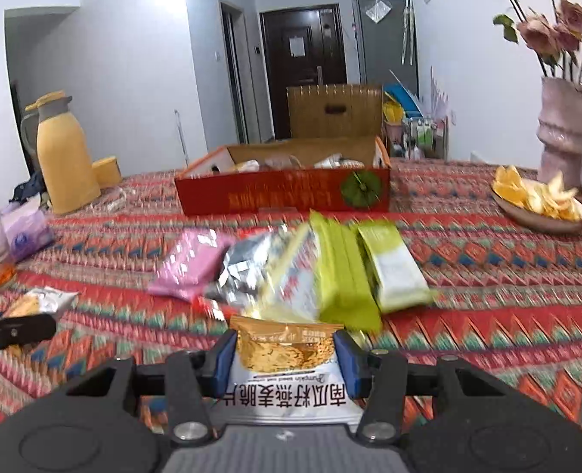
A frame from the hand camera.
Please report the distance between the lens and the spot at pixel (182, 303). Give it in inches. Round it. 12
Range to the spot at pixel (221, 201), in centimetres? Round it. 49
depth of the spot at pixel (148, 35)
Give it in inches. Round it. 94
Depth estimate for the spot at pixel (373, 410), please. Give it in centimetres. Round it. 6
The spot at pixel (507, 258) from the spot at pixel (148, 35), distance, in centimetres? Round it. 328
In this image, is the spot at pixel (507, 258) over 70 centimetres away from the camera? No.
